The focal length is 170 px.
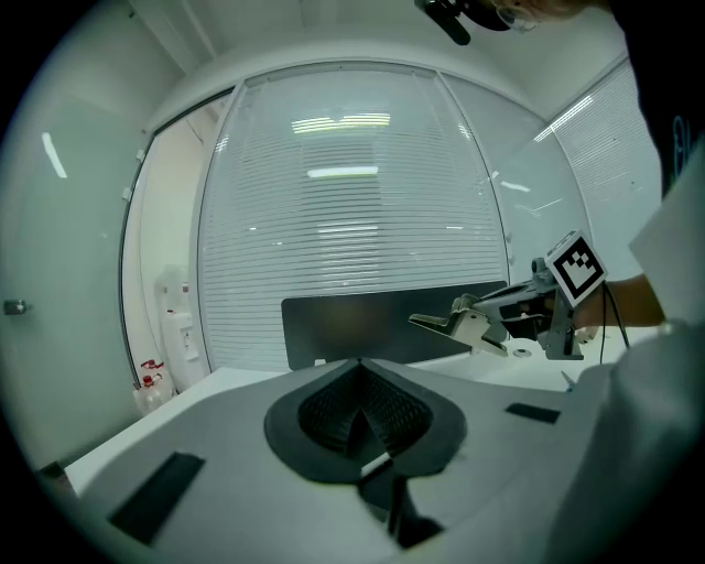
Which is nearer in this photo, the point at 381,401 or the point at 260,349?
the point at 381,401

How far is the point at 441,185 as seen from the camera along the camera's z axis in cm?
54.8

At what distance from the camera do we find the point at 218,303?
50.6cm

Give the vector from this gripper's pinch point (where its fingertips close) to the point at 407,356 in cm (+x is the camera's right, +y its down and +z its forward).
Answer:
(15.7, 19.5, 37.6)

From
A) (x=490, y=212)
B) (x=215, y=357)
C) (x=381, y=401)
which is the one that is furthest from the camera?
(x=490, y=212)

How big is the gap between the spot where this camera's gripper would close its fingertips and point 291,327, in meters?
0.430

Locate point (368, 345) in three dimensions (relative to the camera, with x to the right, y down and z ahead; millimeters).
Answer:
(41, 204, 483)

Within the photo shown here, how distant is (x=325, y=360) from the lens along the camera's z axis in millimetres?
479

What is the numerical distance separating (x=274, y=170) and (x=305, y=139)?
0.604 feet

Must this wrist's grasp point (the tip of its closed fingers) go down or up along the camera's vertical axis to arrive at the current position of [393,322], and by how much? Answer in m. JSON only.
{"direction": "down", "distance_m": 0.079}

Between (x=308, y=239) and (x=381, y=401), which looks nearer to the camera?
(x=381, y=401)

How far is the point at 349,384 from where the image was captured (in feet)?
0.293

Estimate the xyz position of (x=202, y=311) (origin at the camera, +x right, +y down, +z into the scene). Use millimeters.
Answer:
(-588, 127, 501)

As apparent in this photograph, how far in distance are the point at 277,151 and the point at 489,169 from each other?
3.017 ft

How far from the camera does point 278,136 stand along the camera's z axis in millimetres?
540

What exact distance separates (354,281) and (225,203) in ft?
1.927

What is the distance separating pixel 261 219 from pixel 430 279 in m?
0.620

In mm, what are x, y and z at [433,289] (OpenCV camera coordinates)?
(244, 34, 489)

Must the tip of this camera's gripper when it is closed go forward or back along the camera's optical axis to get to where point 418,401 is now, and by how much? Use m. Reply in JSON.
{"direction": "back", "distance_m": 0.053}

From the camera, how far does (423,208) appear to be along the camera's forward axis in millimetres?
543

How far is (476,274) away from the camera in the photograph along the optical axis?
0.538 meters

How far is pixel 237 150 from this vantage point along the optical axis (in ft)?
1.737

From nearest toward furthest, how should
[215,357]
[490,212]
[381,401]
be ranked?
1. [381,401]
2. [215,357]
3. [490,212]

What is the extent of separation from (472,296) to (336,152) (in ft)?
2.130

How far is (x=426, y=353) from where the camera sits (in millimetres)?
488

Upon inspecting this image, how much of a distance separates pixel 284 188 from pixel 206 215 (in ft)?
1.153
